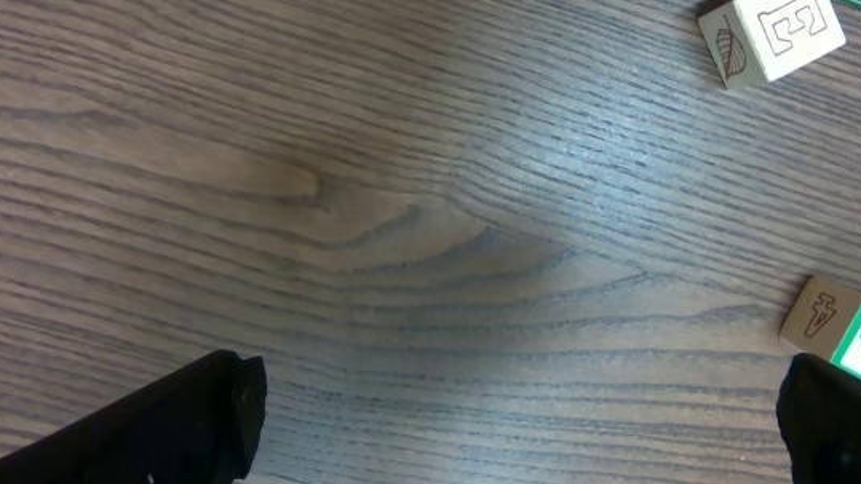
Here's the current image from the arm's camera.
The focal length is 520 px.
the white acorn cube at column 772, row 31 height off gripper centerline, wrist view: up: 1.8 inches
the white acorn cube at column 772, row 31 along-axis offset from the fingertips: 4.3 inches
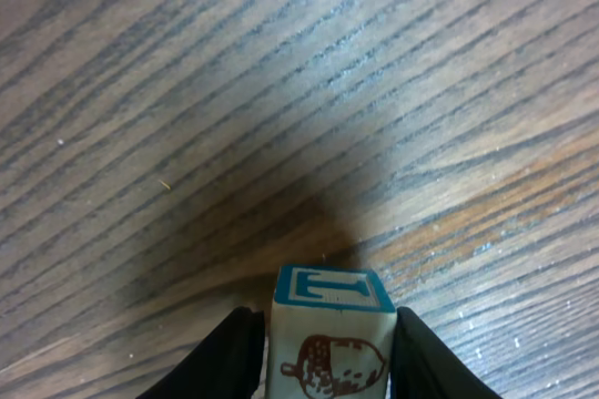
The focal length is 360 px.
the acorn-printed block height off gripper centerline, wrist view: up: 0.6 inches
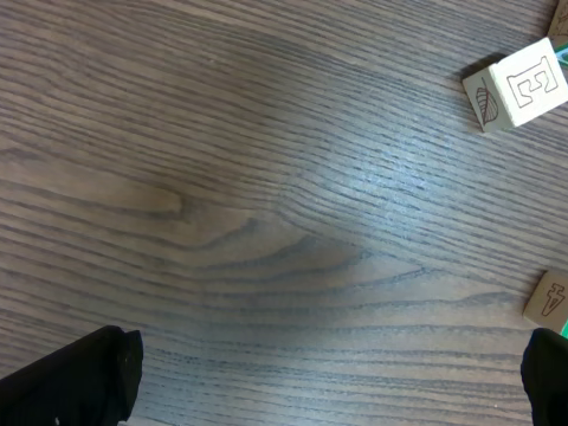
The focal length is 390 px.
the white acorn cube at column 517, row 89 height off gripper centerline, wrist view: up: 1.9 inches
